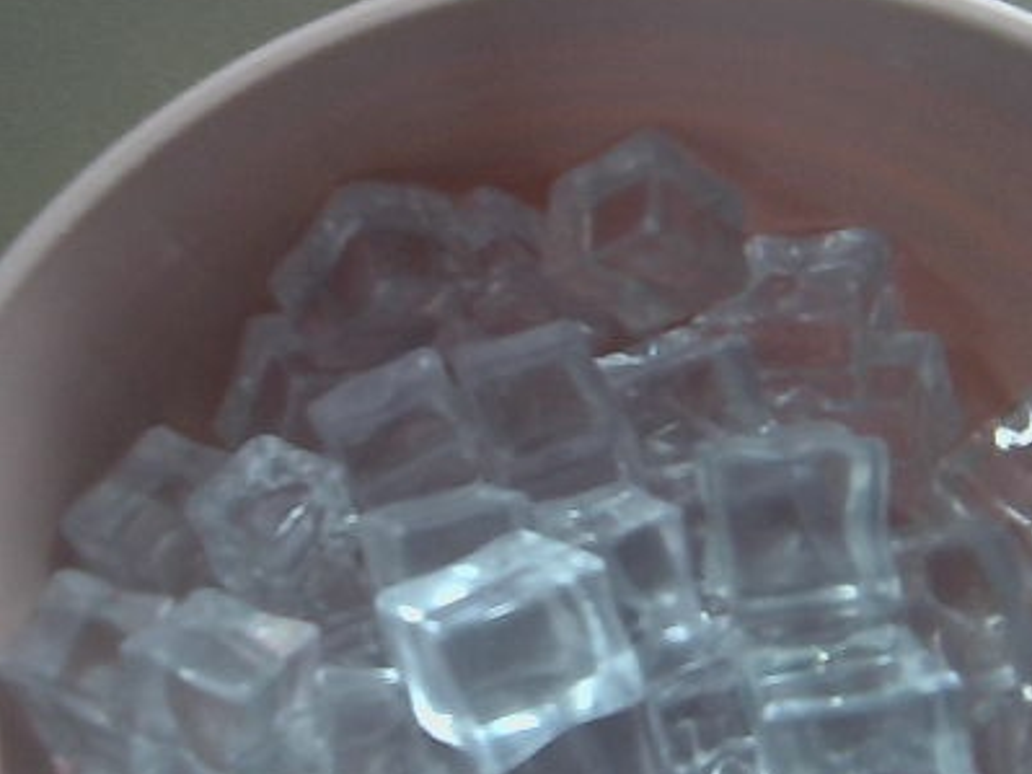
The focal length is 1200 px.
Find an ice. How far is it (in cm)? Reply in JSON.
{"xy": [510, 648], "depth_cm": 15.2}
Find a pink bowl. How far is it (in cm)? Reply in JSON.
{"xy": [906, 104], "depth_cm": 15.6}
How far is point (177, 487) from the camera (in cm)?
19.0
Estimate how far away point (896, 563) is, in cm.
17.7
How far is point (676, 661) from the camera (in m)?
0.168
